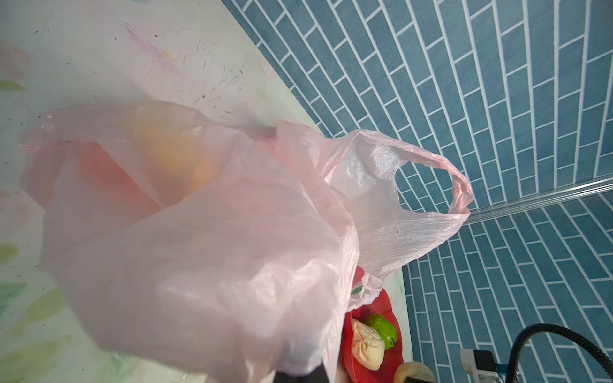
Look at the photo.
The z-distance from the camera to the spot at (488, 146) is 25 inches.
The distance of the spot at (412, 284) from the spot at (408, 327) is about 8 inches.
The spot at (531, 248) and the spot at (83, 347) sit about 43 inches from each other.
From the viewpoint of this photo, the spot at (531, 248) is 28 inches away.
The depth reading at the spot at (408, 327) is 29 inches.
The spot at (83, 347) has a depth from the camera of 7 inches.
